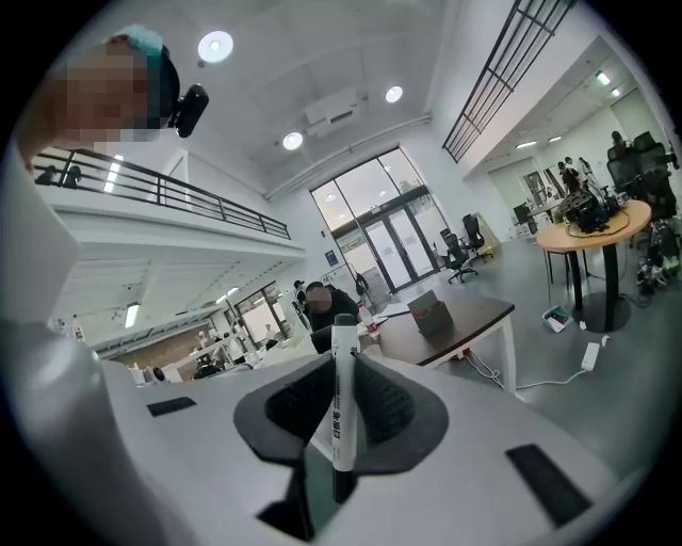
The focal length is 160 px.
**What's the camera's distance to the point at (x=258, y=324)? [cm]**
575.2 centimeters.

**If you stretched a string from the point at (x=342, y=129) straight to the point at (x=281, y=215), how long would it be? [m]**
3.578 meters.

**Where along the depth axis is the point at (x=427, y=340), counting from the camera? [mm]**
664 millimeters.

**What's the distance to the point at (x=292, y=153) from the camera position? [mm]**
4474 millimeters.

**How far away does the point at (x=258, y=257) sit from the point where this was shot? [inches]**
126.7 inches.

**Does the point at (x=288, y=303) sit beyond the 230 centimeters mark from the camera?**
Yes.

